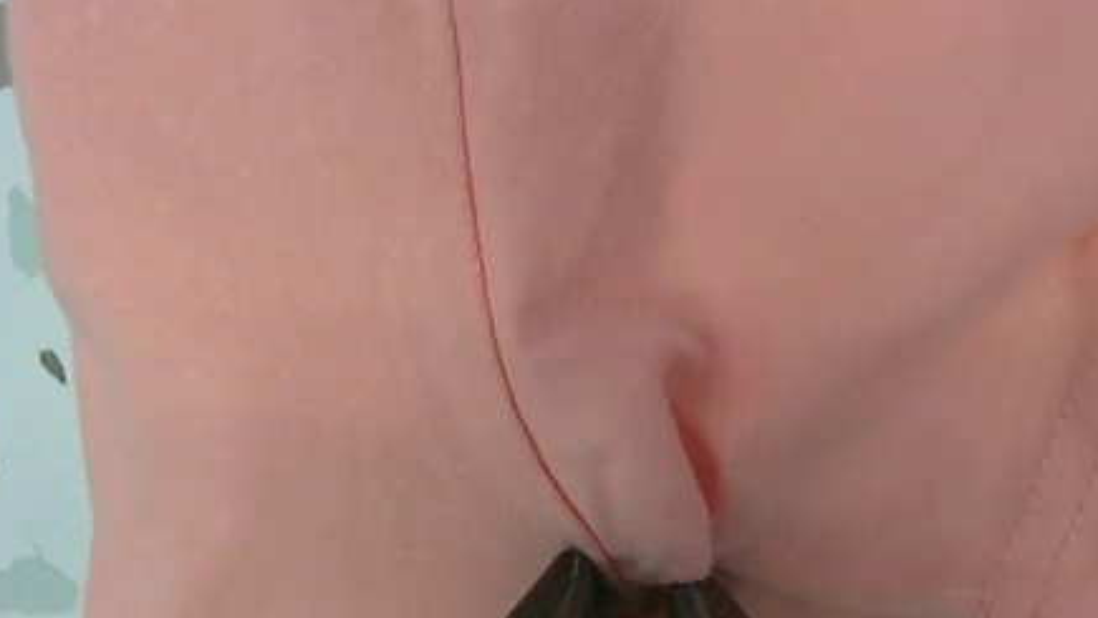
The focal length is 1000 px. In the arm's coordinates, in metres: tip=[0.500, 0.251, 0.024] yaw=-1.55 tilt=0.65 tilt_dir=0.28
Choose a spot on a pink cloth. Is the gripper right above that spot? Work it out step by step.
Pink cloth: at (897, 230)
Spot straight below the gripper: (629, 573)
Error right in the image ≈ 0.036 m
Error up in the image ≈ 0.050 m
Image right, in the arm's axes = (cos(yaw), sin(yaw)) = (cos(-1.55), sin(-1.55)) = (0.021, -1.000)
Image up, in the arm's axes = (-sin(yaw), cos(yaw)) = (1.000, 0.021)
Move = error right · image right + error up · image up = 0.036 · (0.021, -1.000) + 0.050 · (1.000, 0.021) = (0.051, -0.035) m
Goal = tip + move = (0.500, 0.251) + (0.051, -0.035) = (0.551, 0.216) m
Distance to move = √(0.051² + (-0.035)²) = 0.062 m
Lined up (within 0.02 m)? 0.062 ≥ 0.02, so no
